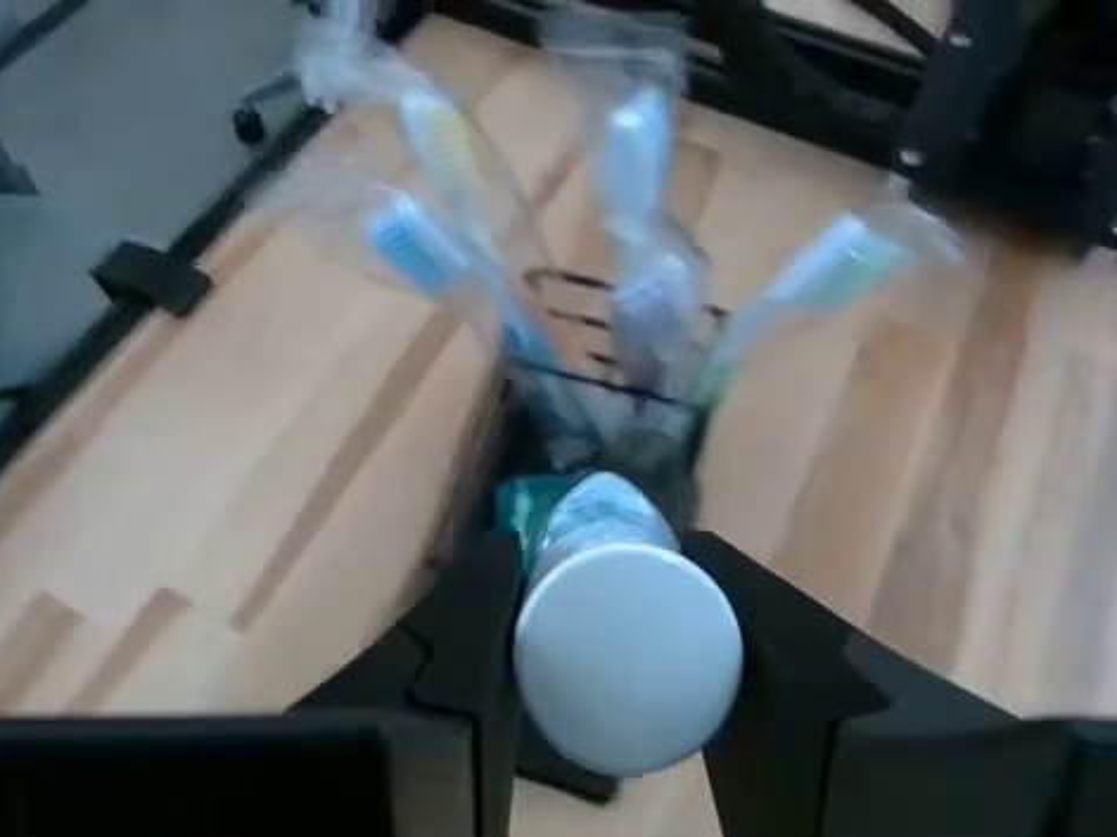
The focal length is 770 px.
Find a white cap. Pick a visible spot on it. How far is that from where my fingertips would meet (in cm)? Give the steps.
Where the fingertips would meet: at (604, 560), depth ≈ 10.9 cm
White cap: at (627, 639), depth ≈ 7.5 cm
Ahead = object depth - fingertip depth = 7.5 - 10.9 = -3.4 cm
Right of the fingertips ≈ -0.1 cm
Down from the fingertips ≈ 0.2 cm
Distance = √(ahead² + right² + down²) = √((-3.4)² + (-0.1)² + 0.2²) = 3.4 cm
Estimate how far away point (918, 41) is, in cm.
46.4
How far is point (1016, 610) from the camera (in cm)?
31.4
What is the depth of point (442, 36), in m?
0.48
